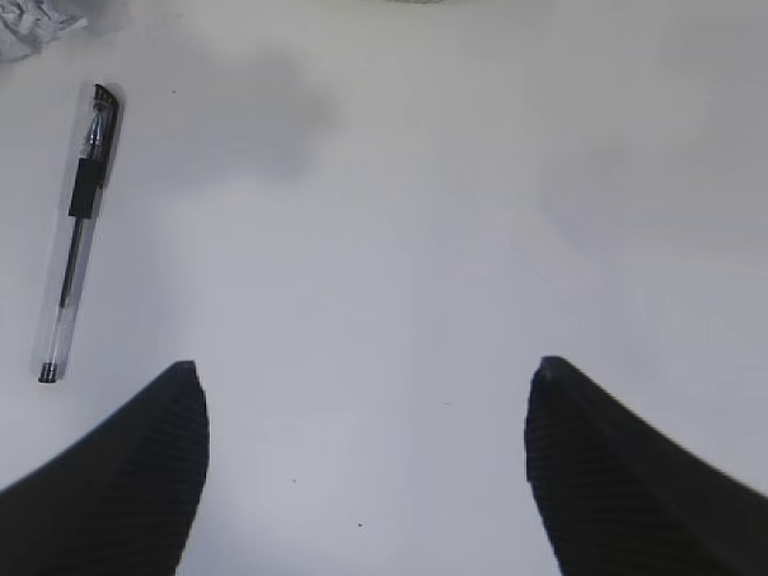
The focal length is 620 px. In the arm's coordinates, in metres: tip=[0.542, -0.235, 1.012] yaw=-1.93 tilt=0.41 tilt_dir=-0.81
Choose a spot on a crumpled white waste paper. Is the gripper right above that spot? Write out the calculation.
Crumpled white waste paper: at (13, 9)
Where the gripper would land: (282, 269)
Error right in the picture ~ -0.121 m
Error up in the picture ~ 0.123 m
Picture right, in the arm's axes = (cos(yaw), sin(yaw)) = (cos(-1.93), sin(-1.93)) = (-0.352, -0.936)
Picture up, in the arm's axes = (-sin(yaw), cos(yaw)) = (0.936, -0.352)
Move = error right * picture right + error up * picture up = -0.121 * (-0.352, -0.936) + 0.123 * (0.936, -0.352) = (0.158, 0.070) m
New position = tip + move = (0.542, -0.235) + (0.158, 0.070) = (0.700, -0.165) m
Distance to move = sqrt(0.158**2 + 0.070**2) = 0.173 m
Lined up (within 0.02 m)? 0.173 >= 0.02, so no
